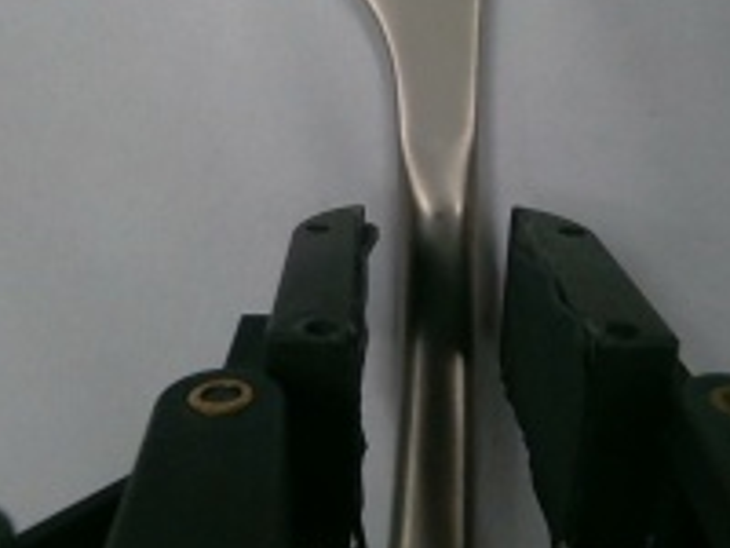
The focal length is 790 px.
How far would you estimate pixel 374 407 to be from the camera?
10.2 centimetres

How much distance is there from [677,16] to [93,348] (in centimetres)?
9.6

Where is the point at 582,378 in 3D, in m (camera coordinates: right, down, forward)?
(0.019, 0.009, 0.071)

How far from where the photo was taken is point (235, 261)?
0.379ft

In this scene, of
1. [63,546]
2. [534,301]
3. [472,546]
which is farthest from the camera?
[472,546]

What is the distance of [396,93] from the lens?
0.361 feet

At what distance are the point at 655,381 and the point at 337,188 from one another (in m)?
0.06

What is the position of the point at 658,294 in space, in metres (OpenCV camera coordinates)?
(0.042, 0.003, 0.113)

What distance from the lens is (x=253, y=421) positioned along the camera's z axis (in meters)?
0.07

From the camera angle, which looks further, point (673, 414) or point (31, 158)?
point (31, 158)

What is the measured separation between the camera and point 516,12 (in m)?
0.11

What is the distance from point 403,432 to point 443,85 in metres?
0.05

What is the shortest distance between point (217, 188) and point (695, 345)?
0.236 ft

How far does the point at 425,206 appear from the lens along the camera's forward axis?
0.324 ft

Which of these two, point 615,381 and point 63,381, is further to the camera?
point 63,381

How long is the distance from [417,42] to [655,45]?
0.03m

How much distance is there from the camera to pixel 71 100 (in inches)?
4.43

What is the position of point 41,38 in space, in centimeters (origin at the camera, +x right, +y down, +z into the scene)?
(-4.7, -3.4, 11.1)

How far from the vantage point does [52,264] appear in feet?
0.38

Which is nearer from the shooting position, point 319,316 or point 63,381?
point 319,316

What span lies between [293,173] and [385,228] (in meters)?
0.02

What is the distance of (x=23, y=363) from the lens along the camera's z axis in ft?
0.39

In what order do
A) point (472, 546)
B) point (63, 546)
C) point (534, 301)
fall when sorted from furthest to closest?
point (472, 546) > point (534, 301) > point (63, 546)
